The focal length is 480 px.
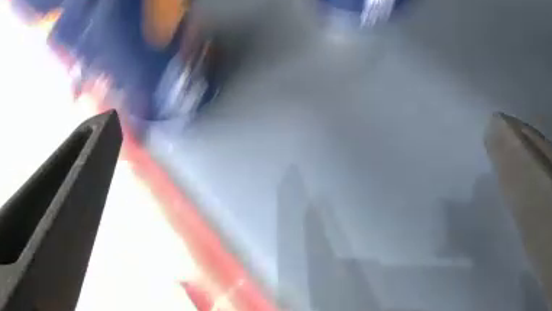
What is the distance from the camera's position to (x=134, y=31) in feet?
0.593

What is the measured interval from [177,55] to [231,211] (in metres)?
0.078

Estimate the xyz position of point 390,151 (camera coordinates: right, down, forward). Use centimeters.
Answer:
(5.5, -0.2, 23.4)

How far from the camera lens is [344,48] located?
0.258 meters

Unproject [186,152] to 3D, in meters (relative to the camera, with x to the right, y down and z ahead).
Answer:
(-0.046, -0.001, 0.245)

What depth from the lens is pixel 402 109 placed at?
242 millimetres

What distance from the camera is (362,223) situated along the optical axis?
223 millimetres

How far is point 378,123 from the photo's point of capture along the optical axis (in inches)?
9.45

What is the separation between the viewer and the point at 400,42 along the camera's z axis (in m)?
0.256

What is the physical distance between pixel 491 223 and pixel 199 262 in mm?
135

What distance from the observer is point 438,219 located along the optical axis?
0.220 metres

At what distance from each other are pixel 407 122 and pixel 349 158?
34 millimetres

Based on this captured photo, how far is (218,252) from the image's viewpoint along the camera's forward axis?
0.740 ft

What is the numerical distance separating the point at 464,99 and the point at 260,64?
4.20 inches

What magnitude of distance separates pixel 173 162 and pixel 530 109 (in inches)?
7.03

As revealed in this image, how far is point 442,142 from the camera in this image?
0.765ft

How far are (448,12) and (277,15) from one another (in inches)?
3.66

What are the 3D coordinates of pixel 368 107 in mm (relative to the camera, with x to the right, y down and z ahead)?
(47, -24, 244)
